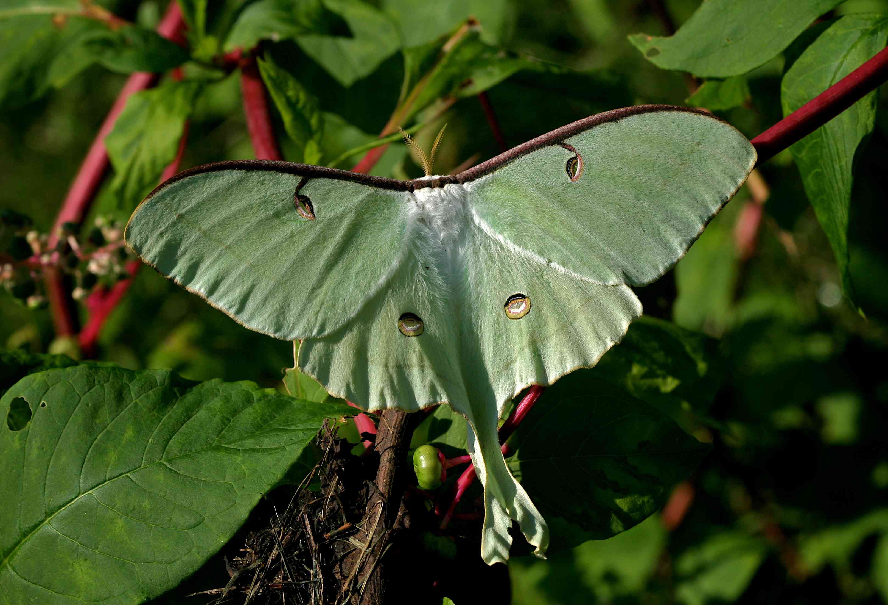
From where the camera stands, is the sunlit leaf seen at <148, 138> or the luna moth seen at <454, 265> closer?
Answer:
The luna moth is the nearer one.
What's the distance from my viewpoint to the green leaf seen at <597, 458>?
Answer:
The green leaf seen at <597, 458> sits about 168 mm away.
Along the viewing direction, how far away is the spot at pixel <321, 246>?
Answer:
It's 158 mm away.
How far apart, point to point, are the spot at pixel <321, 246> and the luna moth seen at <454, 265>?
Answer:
approx 24 mm
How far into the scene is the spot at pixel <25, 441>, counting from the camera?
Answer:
About 157 mm.
